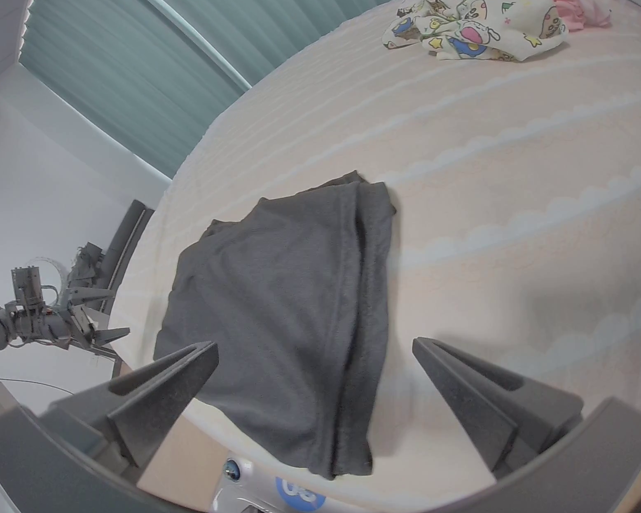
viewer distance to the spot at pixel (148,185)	186.2 centimetres
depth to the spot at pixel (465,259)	11.8 centimetres
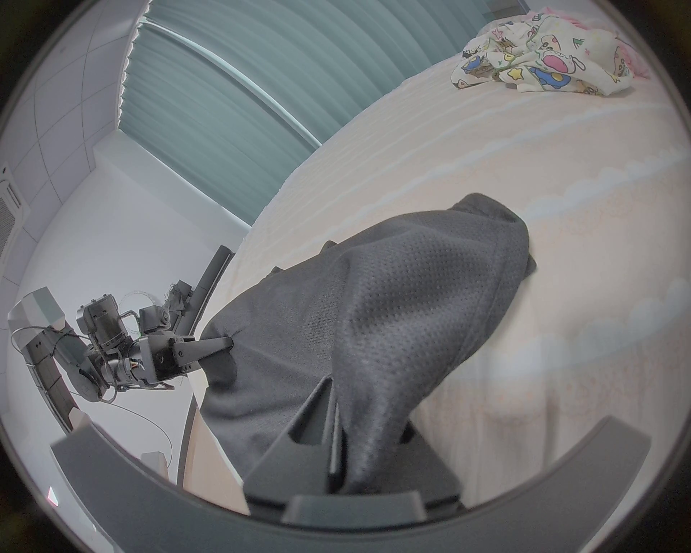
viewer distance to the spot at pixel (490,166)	10.5 centimetres
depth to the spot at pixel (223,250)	208.5 centimetres
